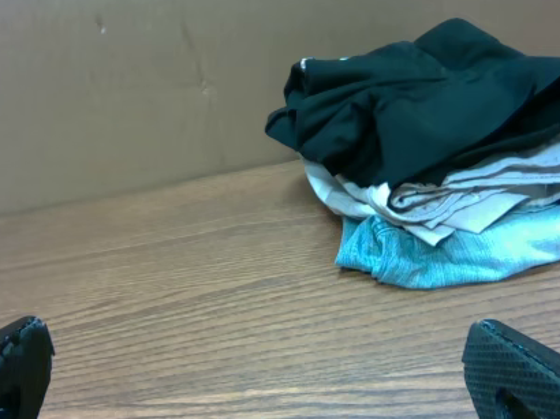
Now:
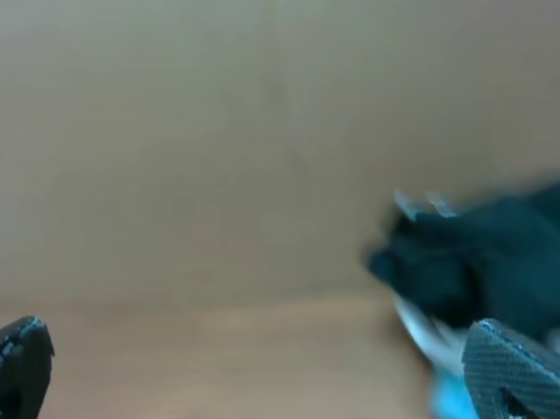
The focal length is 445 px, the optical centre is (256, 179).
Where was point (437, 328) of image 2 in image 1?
[337, 179]
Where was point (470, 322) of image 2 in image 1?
[366, 166]
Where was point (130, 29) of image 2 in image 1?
out of view
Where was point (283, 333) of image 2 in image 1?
[194, 214]
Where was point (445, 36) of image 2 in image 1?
out of view
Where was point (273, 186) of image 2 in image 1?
[165, 62]
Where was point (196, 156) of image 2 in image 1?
[70, 36]
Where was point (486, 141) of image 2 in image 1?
out of view
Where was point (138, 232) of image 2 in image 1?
[23, 133]
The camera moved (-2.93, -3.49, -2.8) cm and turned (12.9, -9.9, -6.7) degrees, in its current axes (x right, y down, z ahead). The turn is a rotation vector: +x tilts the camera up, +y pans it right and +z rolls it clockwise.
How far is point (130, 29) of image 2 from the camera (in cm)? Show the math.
Same point in image 1: out of view, so can't triangulate
Estimated depth ≈ 60.3 cm
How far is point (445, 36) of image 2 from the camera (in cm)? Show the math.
Same point in image 1: out of view, so can't triangulate
Estimated depth ≈ 51.9 cm
